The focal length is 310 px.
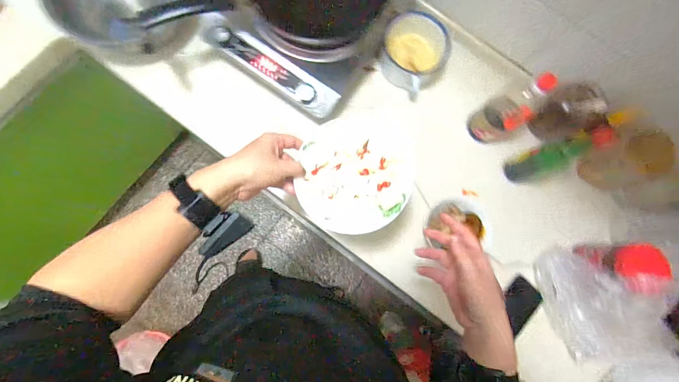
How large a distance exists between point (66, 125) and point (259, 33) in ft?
2.066

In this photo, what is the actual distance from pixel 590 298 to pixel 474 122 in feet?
1.464

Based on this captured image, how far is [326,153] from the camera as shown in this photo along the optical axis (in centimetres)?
46.2

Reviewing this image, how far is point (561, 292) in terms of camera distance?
26.62 inches

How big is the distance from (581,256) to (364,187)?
21.17 inches

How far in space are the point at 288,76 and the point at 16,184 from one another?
0.828 metres

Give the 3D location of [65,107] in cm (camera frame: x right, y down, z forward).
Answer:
(-73.5, -22.4, 82.6)

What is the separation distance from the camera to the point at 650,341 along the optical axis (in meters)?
0.620

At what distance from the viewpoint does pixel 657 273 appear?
1.833ft

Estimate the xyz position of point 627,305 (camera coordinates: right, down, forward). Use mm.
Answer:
(563, 224, 601)

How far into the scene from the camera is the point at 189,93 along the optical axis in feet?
2.569

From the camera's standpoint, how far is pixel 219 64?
751 millimetres

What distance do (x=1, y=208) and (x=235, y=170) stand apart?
910 millimetres

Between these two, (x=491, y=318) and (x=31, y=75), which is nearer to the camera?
(x=491, y=318)

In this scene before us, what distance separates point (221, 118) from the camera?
0.811 meters

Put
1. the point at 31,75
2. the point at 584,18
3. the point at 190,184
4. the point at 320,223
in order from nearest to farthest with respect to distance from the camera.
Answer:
the point at 190,184, the point at 320,223, the point at 584,18, the point at 31,75

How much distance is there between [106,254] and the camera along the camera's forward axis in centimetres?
32.6

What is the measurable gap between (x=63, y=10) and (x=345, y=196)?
0.796 m

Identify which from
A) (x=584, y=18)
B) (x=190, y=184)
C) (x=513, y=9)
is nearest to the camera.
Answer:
(x=190, y=184)

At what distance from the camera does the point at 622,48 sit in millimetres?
552

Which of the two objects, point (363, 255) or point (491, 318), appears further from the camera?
point (363, 255)

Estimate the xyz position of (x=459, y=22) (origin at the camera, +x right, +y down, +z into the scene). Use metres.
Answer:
(0.307, -0.430, 0.785)
